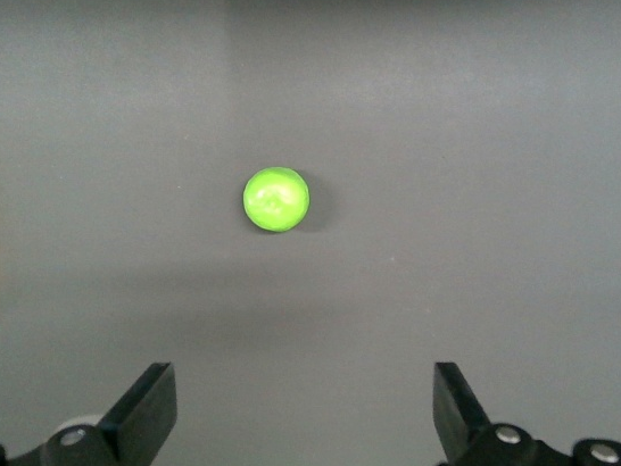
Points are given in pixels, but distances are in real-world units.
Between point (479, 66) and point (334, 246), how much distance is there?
0.941 feet

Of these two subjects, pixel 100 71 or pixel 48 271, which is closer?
pixel 100 71

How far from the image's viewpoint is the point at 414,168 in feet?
1.818

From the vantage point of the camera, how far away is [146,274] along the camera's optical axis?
59.6cm

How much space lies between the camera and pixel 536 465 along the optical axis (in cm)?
9.7

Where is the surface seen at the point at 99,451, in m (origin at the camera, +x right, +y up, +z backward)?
(-0.048, -0.050, -0.102)

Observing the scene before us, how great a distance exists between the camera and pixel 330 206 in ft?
1.864

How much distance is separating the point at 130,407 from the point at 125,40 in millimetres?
533

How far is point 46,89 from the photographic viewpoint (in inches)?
21.76

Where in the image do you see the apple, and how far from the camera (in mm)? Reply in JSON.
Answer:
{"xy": [275, 198], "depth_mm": 500}

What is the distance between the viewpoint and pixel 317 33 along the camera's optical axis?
0.527 m

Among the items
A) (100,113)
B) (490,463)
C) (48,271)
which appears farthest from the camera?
(48,271)

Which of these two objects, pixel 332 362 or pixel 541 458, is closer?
pixel 541 458

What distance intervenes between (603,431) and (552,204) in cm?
34.5

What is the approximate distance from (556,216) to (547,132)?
10.9cm

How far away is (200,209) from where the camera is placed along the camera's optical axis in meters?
0.575

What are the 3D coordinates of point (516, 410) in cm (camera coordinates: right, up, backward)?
(29.3, -25.2, -61.6)

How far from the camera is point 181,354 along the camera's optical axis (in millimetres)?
617
